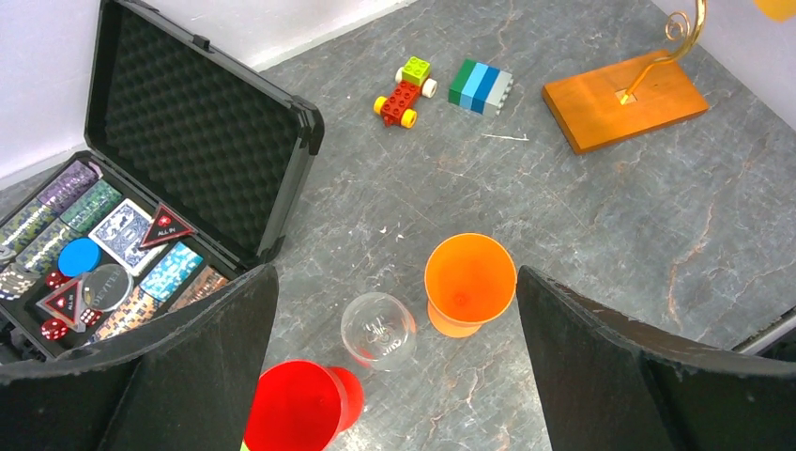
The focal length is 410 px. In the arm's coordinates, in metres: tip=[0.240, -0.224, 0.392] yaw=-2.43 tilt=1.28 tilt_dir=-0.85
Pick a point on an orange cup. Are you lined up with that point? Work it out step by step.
Orange cup: at (471, 272)
Spot straight below the gripper: (412, 347)
Offset right in the picture ≈ 0.062 m
Offset up in the picture ≈ 0.081 m
Picture right, in the arm's axes = (cos(yaw), sin(yaw)) = (cos(-2.43), sin(-2.43)) = (-0.757, -0.653)
Picture up, in the arm's axes = (-sin(yaw), cos(yaw)) = (0.653, -0.757)
Move = offset right * picture right + offset up * picture up = 0.062 * (-0.757, -0.653) + 0.081 * (0.653, -0.757) = (0.006, -0.102) m
New position = tip + move = (0.240, -0.224) + (0.006, -0.102) = (0.246, -0.326) m
Distance to move = sqrt(0.006^2 + (-0.102)^2) = 0.102 m
Lined up (within 0.02 m)? 0.102 >= 0.02, so no
